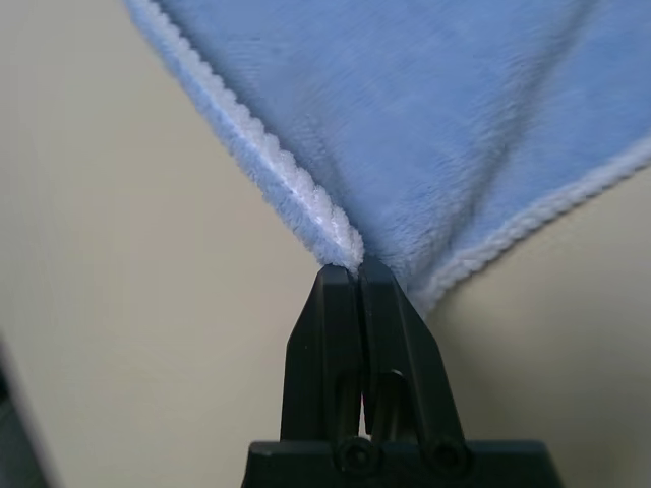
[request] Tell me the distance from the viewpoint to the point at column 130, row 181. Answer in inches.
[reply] 8.1 inches
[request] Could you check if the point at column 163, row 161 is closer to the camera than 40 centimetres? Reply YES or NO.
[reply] YES
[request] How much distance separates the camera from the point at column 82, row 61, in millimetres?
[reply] 221 millimetres
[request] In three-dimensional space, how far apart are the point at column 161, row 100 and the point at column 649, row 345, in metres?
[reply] 0.240 metres
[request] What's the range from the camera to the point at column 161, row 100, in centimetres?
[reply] 20.9 centimetres
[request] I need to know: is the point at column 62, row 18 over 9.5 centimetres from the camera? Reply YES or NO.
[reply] YES
